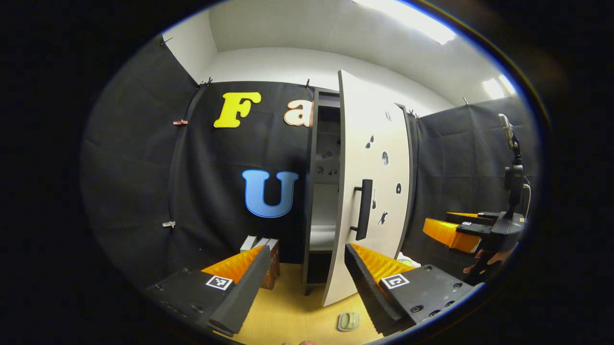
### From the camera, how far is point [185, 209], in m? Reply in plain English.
The camera sees point [185, 209] at a depth of 0.737 meters.

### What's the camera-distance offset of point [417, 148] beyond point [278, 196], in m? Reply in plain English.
Point [417, 148] sits deeper in the scene than point [278, 196], by 0.235 meters.

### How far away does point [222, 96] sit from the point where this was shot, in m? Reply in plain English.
Point [222, 96] has a depth from the camera of 0.851 meters.

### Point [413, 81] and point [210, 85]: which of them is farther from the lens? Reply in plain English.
Comparing point [210, 85] and point [413, 81], the more distant object is point [413, 81].

